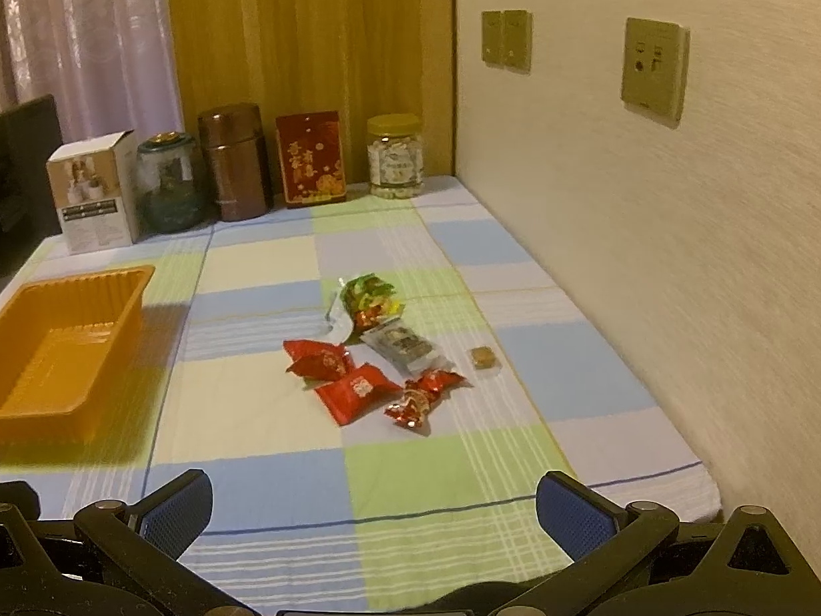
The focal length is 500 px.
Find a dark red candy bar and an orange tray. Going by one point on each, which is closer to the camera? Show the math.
Dark red candy bar: at (355, 392), depth ≈ 43.6 cm
Orange tray: at (43, 370), depth ≈ 51.5 cm
Compare the depths: 43.6 < 51.5
Closer to the camera: dark red candy bar
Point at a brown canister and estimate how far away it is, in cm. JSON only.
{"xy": [233, 135], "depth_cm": 74.7}
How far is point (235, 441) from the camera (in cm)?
42.4
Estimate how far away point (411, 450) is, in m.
0.404
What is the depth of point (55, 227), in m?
0.998
